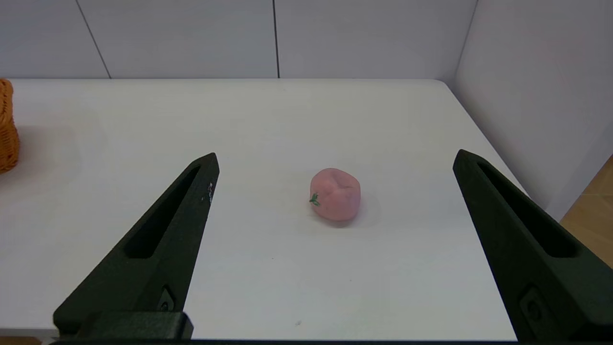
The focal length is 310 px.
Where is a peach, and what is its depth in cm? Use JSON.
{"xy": [335, 194], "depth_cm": 30.8}
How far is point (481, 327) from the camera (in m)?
0.244
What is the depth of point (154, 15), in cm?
59.2
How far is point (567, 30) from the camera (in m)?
0.362
